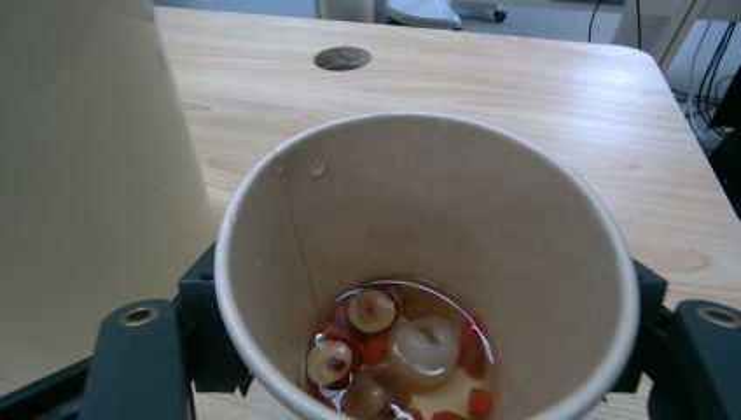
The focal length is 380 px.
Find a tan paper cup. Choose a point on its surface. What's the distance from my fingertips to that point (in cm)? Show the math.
Where the fingertips would meet: at (399, 232), depth ≈ 11.2 cm
Tan paper cup: at (420, 195), depth ≈ 11.1 cm
Ahead = object depth - fingertip depth = 11.1 - 11.2 = -0.1 cm
Right of the fingertips ≈ 0.6 cm
Down from the fingertips ≈ -1.1 cm
Distance = √(ahead² + right² + down²) = √((-0.1)² + 0.6² + (-1.1)²) = 1.3 cm
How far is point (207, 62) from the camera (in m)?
0.327
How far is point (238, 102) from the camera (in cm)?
27.8
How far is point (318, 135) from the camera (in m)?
0.091
